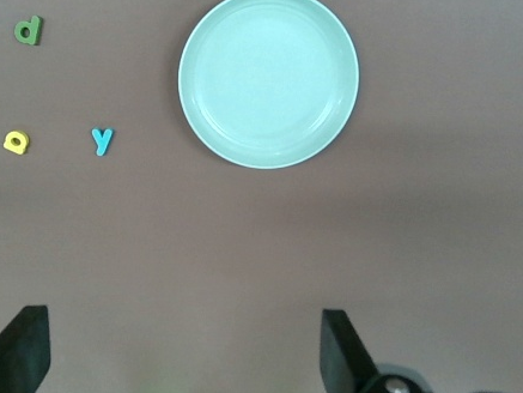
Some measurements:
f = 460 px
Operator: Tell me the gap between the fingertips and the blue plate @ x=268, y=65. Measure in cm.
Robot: Something like 40.1 centimeters.
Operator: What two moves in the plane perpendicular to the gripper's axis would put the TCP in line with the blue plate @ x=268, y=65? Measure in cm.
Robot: It's 7.0 centimeters right and 11.3 centimeters up in the gripper's frame.
